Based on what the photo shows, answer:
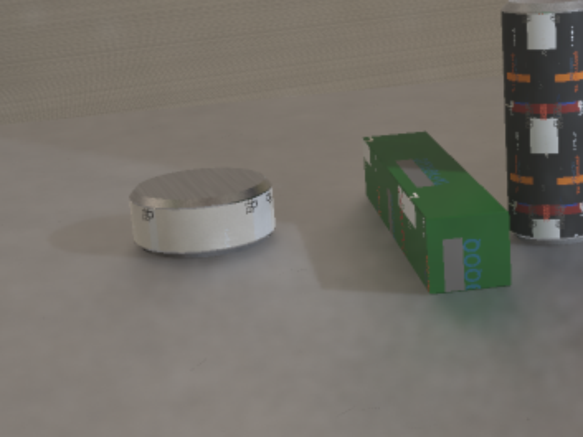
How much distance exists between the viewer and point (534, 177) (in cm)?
71.4

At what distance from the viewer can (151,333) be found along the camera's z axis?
63.7 centimetres

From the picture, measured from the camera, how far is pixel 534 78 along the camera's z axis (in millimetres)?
699

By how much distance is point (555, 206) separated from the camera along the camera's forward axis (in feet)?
2.342

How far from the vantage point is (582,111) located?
0.702 m

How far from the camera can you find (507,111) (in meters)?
0.720

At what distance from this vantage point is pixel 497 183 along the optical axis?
86.6cm
